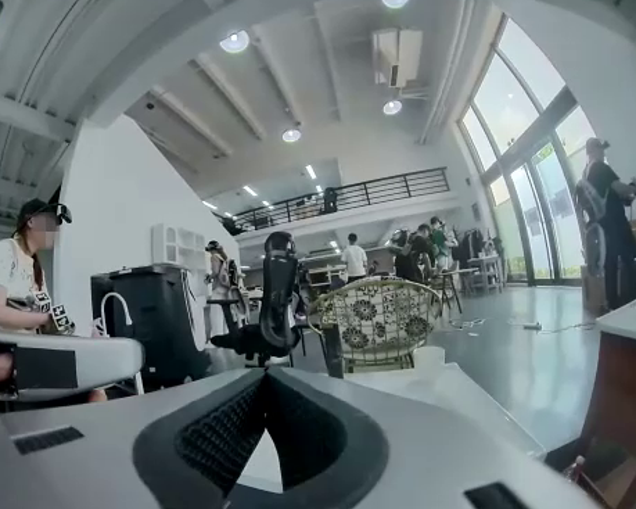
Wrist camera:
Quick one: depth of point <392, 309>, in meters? 0.67m
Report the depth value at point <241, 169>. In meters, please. 6.31m
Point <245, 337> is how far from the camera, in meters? 1.23m
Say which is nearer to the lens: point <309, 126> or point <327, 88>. Point <327, 88>
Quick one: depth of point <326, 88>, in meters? 4.94m
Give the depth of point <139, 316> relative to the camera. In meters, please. 1.12m
